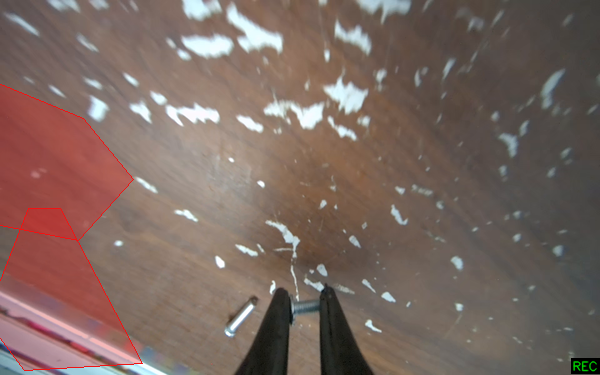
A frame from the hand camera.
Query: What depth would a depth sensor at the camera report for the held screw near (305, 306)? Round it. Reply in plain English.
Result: About 11 cm from the camera.
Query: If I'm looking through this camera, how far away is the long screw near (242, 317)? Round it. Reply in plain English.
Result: Roughly 12 cm from the viewpoint.
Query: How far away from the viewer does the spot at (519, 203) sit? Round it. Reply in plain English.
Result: 10 cm from the camera.
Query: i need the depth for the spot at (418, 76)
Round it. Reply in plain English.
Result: About 8 cm.
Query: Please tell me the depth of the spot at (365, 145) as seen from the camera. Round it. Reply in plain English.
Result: 9 cm or so.
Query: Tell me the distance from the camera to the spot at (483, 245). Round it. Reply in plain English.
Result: The spot at (483, 245) sits about 10 cm away.
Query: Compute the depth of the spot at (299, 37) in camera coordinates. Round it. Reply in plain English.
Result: The camera is 8 cm from the spot at (299, 37).
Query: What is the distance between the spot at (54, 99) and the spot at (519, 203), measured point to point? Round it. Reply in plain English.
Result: Around 21 cm, point to point.
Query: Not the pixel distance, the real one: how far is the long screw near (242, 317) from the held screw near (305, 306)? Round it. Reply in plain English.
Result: About 4 cm apart.
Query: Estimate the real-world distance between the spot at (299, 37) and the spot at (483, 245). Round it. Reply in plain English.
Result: roughly 12 cm
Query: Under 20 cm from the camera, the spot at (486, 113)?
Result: Yes.
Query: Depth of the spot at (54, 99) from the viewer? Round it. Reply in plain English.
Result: I'd estimate 9 cm.
